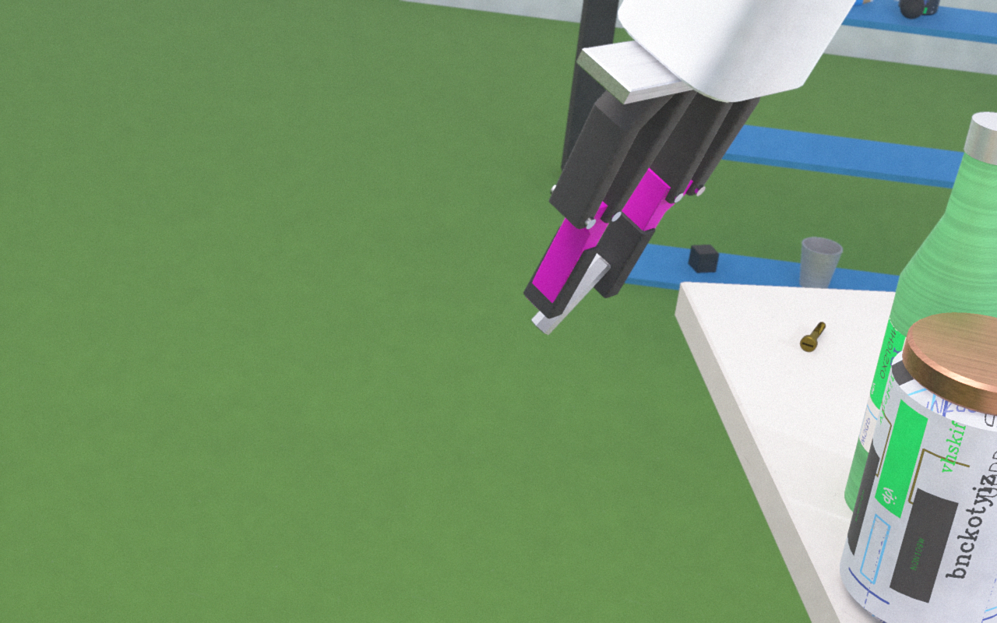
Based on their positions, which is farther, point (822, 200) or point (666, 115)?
point (822, 200)

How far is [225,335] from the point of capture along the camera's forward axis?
7.710ft

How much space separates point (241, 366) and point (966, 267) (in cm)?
164.4

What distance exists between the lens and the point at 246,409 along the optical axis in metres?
2.164

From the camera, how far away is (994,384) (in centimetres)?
67.7

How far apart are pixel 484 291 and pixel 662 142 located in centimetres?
205.6

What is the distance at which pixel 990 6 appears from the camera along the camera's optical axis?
399.6 centimetres

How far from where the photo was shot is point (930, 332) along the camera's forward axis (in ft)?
2.353

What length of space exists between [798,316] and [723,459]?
3.795ft

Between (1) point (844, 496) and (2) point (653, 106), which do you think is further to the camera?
(1) point (844, 496)

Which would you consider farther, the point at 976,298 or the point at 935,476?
the point at 976,298

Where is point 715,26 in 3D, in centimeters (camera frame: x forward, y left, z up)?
(48.1, -7.0, 9.2)

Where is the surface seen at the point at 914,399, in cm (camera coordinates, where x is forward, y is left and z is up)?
(69.8, -19.4, -4.1)

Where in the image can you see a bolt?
(812, 339)

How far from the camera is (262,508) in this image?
6.411 ft

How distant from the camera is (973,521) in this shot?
702 mm

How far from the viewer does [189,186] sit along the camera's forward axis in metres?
2.844

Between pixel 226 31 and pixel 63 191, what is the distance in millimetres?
1062
